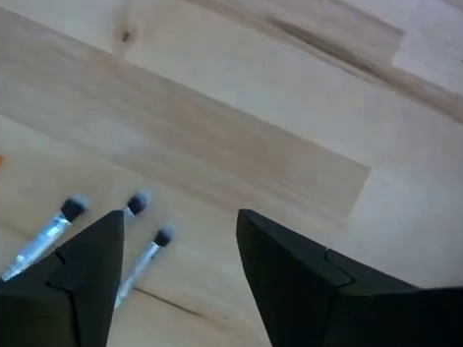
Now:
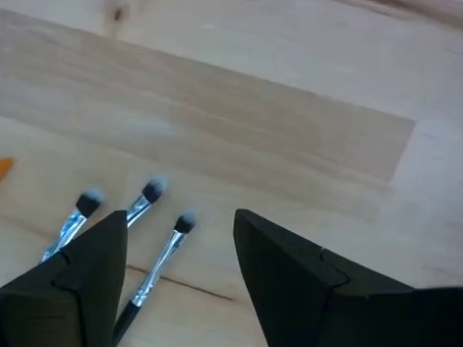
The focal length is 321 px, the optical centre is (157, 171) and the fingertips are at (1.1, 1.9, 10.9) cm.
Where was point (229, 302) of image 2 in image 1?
[196, 317]
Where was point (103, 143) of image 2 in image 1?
[95, 152]
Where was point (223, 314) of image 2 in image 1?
[189, 328]
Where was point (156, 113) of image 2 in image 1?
[148, 131]
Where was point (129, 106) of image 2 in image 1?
[124, 121]
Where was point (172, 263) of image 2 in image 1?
[146, 275]
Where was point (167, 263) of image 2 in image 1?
[141, 274]
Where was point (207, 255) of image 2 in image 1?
[179, 269]
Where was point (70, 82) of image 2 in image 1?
[71, 91]
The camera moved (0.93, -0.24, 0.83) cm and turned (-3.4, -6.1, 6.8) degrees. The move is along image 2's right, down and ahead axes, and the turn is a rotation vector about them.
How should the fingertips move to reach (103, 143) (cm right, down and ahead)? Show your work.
Same point in image 1: (95, 152)
Lens distortion: small
Corrected for the turn = (95, 152) rotated by (3.4, 6.1, -6.8) degrees = (127, 139)
Disparity in x = 127 − 103 = 24 px
Pixels from centre = 127 − 157 = -30 px
Depth = (focal length × move right − pixels from centre × move ahead) ÷ disparity = (321 × 0.93 − (-30) × 0.83) ÷ 24 = (298.53 − (-24.9)) ÷ 24 = 323.43 ÷ 24 = 13.5 cm
Right of the camera = (x − centre x) × depth ÷ focal length = (103 − 157) × 13.5 ÷ 321 = -2.3 cm
Down from the camera = (y − centre y) × depth ÷ focal length = (143 − 171) × 13.5 ÷ 321 = -1.2 cm
Offset = (right, down, depth) − fingertips = (-2.3, -1.2, 13.5) − (1.1, 1.9, 10.9) = (-3.4, -3.1, 2.6) cm
Would closing now pinch that exact spot? no
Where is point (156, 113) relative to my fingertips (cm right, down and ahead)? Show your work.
Same point in image 1: (148, 131)
Lens distortion: small
Corrected for the turn = (148, 131) rotated by (3.4, 6.1, -6.8) degrees = (176, 111)
Disparity in x = 176 − 156 = 20 px
Pixels from centre = 176 − 157 = 19 px
Depth = (focal length × move right − pixels from centre × move ahead) ÷ disparity = (321 × 0.93 − 19 × 0.83) ÷ 20 = (298.53 − 15.77) ÷ 20 = 282.76 ÷ 20 = 14.1 cm
Right of the camera = (x − centre x) × depth ÷ focal length = (156 − 157) × 14.1 ÷ 321 = 0.0 cm
Down from the camera = (y − centre y) × depth ÷ focal length = (113 − 171) × 14.1 ÷ 321 = -2.5 cm
Offset = (right, down, depth) − fingertips = (0.0, -2.5, 14.1) − (1.1, 1.9, 10.9) = (-1.1, -4.4, 3.2) cm
Would closing now pinch that exact spot? no
